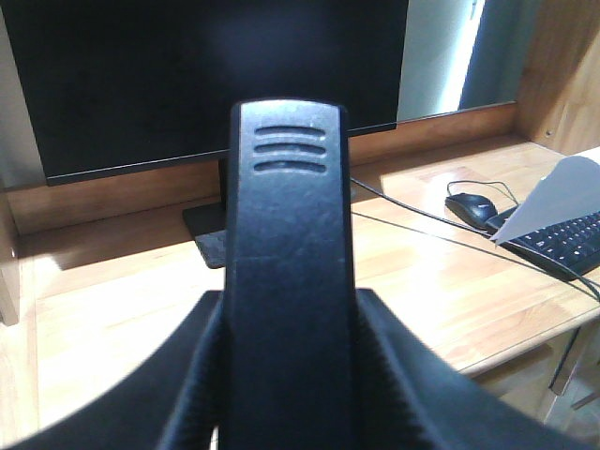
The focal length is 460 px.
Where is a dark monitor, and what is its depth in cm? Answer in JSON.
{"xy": [187, 75], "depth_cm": 61.1}
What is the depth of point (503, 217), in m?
0.75
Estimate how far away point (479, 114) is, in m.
1.07
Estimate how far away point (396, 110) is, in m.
0.79
